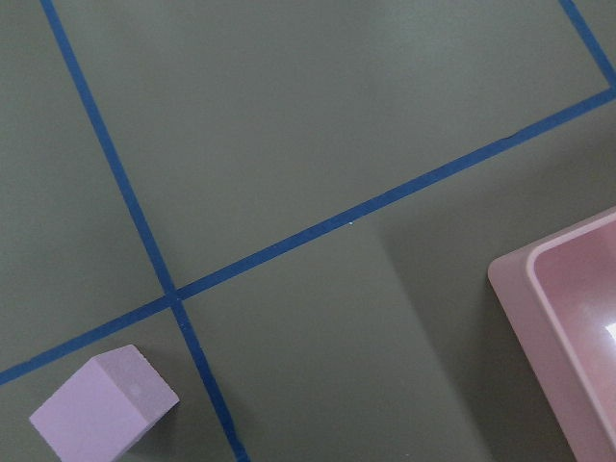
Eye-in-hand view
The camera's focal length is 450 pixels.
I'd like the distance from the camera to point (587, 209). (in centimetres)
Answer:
Depth: 35.2 centimetres.
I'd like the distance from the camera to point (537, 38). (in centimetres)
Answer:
Depth: 36.5 centimetres.
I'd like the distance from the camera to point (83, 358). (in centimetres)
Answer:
Depth: 36.9 centimetres.
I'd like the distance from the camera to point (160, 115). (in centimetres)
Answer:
Depth: 37.9 centimetres.
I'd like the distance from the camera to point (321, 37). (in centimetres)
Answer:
Depth: 37.6 centimetres.
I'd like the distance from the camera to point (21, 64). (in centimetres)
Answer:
Depth: 39.1 centimetres.
